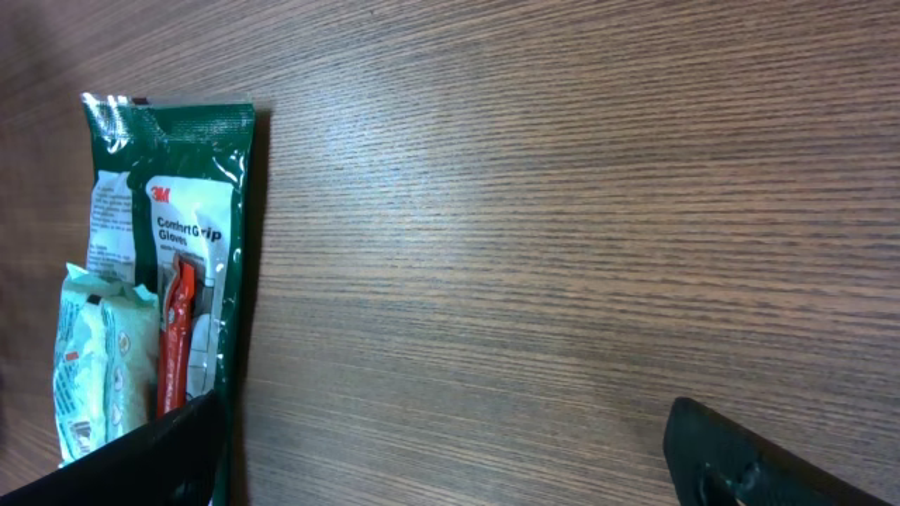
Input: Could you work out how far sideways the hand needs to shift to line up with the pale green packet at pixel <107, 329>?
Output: Best guess: 7 inches to the left.
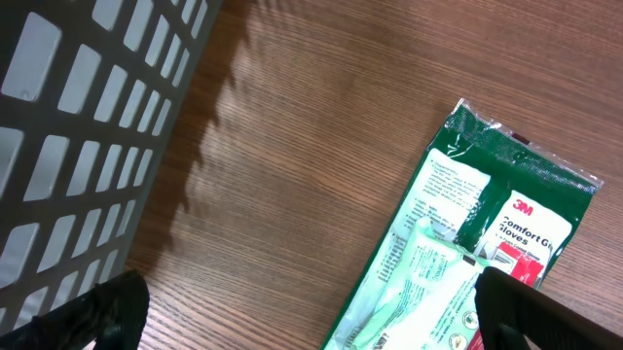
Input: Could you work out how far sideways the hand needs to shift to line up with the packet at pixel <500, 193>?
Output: Best guess: 6 inches to the right.
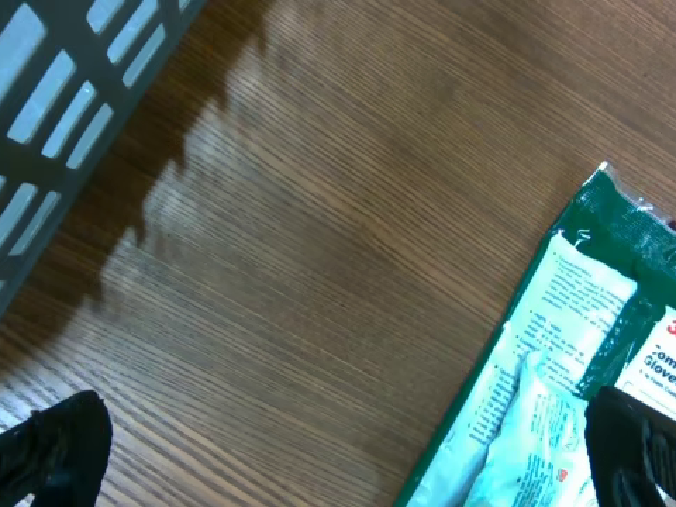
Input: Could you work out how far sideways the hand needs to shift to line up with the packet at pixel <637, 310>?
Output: Best guess: 6 inches to the right.
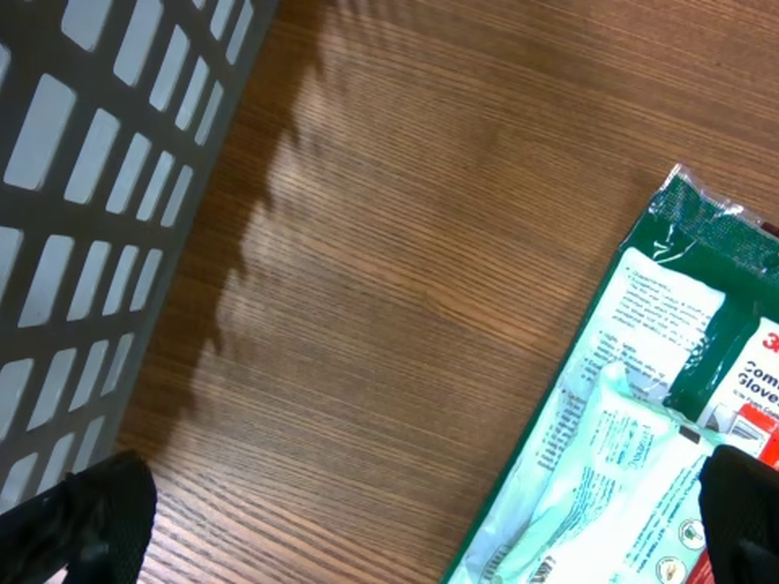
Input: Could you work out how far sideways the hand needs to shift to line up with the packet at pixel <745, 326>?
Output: Best guess: 6 inches to the right.
